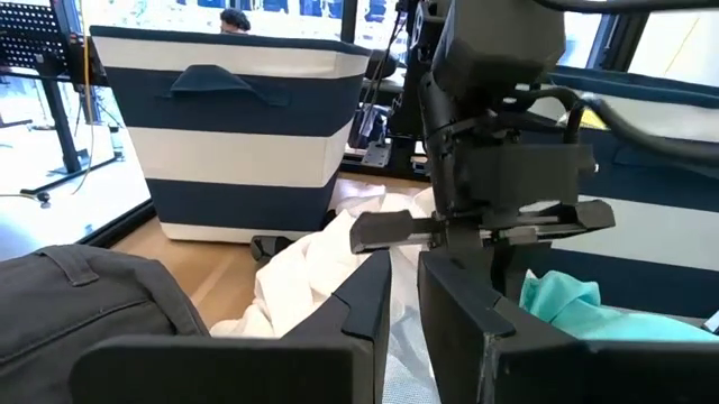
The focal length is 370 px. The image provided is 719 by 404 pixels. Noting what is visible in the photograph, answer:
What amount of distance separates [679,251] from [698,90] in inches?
6.49

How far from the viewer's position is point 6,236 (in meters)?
1.912

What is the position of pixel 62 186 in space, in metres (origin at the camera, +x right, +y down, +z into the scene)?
(-2.082, -0.130, 2.491)

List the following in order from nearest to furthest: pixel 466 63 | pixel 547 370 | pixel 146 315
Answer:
pixel 547 370 → pixel 466 63 → pixel 146 315

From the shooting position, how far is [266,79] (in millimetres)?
346

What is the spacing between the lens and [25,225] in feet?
6.615

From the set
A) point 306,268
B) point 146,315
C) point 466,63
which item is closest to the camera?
point 466,63

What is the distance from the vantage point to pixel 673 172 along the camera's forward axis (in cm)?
31.9

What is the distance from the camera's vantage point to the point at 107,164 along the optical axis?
2907 millimetres

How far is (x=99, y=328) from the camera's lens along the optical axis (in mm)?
218

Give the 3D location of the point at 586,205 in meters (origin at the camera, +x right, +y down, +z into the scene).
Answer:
(0.151, 0.000, 0.244)

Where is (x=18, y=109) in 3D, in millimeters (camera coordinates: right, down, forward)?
(-3084, -862, 3226)

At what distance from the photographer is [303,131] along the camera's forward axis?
1.260 feet

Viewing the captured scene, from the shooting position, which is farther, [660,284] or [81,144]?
[81,144]

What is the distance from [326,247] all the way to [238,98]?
17.4 centimetres

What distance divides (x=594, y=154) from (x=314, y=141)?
0.271 metres

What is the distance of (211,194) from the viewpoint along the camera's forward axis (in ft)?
1.412

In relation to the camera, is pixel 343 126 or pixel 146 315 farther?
pixel 343 126

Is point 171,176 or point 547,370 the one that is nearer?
point 547,370

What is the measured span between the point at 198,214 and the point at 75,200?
252.1 centimetres

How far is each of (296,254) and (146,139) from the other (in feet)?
0.706

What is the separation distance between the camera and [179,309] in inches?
9.64

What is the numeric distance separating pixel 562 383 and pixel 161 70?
1.311 ft
